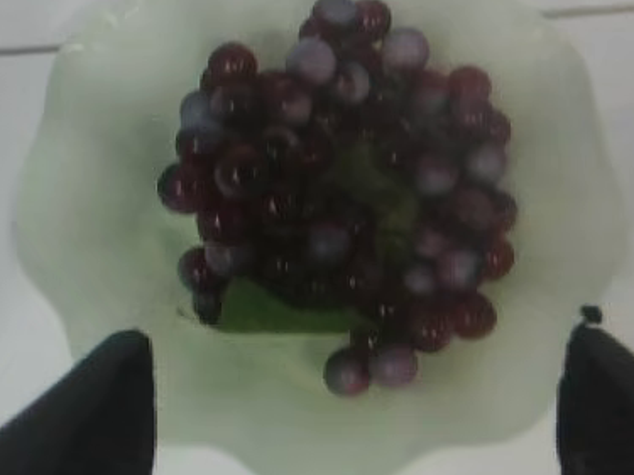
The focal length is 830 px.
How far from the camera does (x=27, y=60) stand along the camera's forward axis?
1.199 ft

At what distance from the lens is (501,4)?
316mm

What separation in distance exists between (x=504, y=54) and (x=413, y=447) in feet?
0.516

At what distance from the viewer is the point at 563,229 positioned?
0.312 meters

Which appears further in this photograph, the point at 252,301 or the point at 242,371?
the point at 242,371

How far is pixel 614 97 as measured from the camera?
1.194 feet

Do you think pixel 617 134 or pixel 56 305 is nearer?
pixel 56 305

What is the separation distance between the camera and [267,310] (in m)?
0.287

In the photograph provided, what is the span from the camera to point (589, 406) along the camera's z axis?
106 mm

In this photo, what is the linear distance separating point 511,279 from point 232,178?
116 mm

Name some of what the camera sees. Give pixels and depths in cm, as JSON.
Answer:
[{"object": "grapes", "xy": [342, 186], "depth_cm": 31.5}]

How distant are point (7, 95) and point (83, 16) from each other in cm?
4.8

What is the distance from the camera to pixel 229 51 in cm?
30.9

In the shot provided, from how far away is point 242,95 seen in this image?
11.74 inches

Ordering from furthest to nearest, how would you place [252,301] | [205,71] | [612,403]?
[205,71], [252,301], [612,403]

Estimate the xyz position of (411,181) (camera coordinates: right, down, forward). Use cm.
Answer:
(3.5, -2.1, 30.7)

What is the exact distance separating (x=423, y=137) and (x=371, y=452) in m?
0.124

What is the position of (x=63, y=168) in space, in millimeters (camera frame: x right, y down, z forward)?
(-93, -26, 308)
